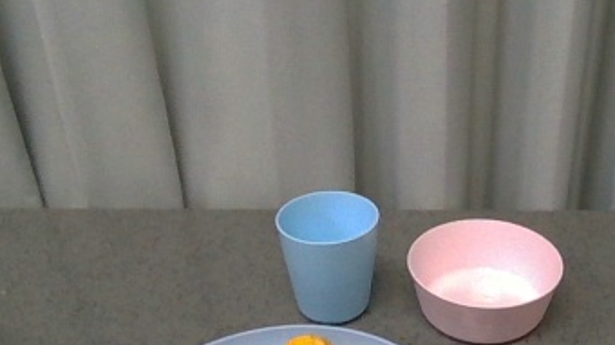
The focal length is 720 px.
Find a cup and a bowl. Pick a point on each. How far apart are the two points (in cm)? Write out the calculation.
Cup: pixel (337, 253), depth ≈ 51.8 cm
Bowl: pixel (485, 275), depth ≈ 60.6 cm
Offset across the image ≈ 11.9 cm
Depth offset = 60.6 - 51.8 = 8.8 cm
Distance = √(offset across the image² + depth offset²) = √(11.9² + 8.8²) = 14.8 cm
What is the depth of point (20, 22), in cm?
63.3
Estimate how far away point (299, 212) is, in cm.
56.8
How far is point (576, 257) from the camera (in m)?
0.648
